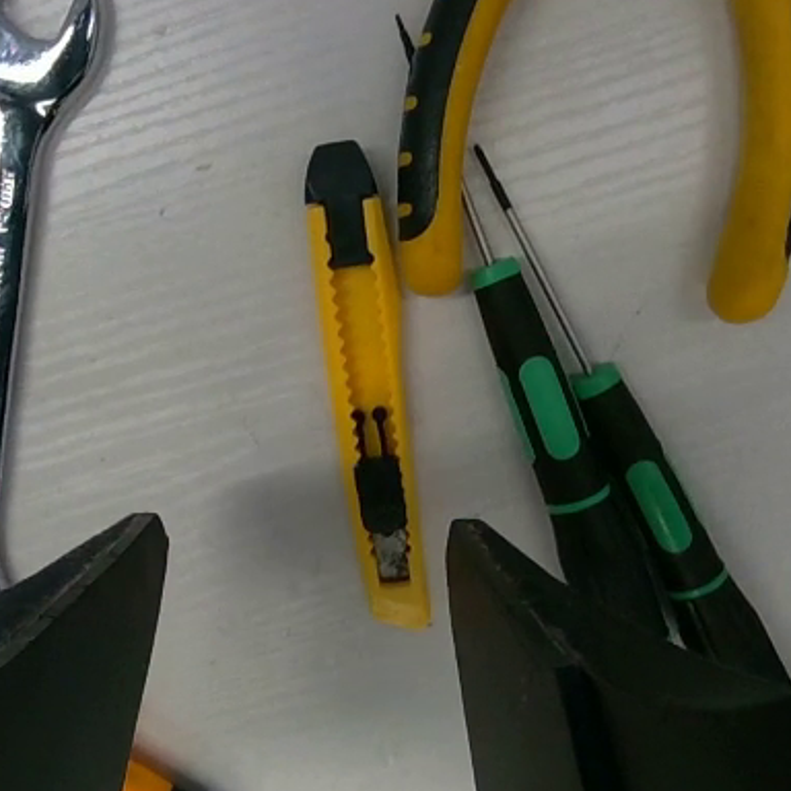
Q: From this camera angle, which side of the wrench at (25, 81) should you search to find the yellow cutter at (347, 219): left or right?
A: Right.
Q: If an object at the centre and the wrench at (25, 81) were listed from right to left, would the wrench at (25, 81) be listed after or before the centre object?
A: After.
